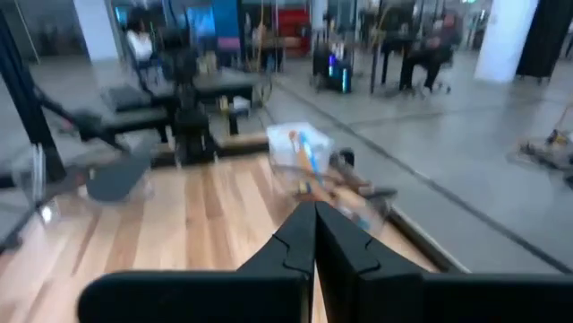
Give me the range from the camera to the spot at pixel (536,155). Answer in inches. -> 111.2 in
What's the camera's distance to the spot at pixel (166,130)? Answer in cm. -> 114.7 cm
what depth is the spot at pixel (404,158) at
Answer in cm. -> 290.0 cm
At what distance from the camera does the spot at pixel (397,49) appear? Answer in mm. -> 4911 mm
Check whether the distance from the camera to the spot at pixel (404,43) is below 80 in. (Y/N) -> N
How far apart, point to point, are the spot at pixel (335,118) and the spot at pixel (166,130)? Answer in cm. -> 313.4 cm
